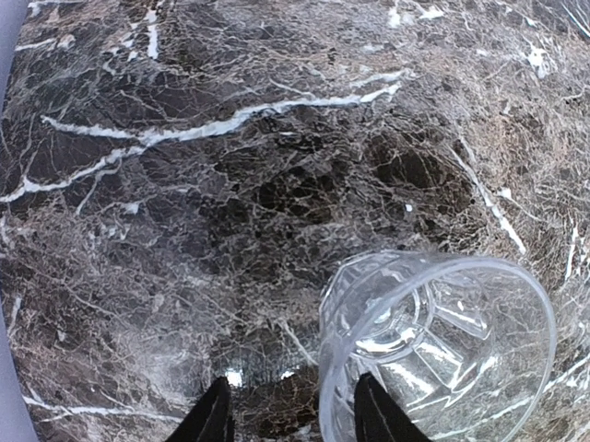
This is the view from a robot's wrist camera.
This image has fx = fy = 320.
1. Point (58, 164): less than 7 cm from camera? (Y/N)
N
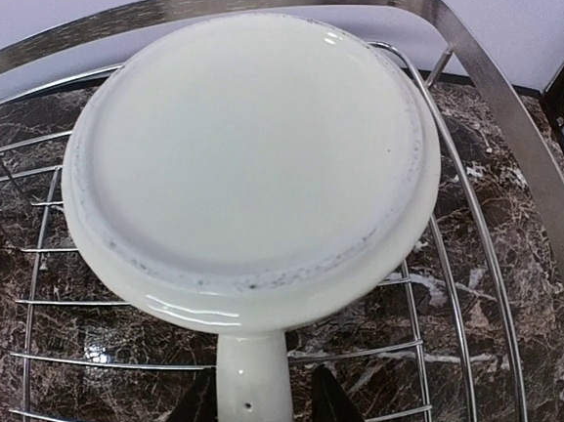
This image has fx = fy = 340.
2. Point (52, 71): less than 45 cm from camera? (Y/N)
Y
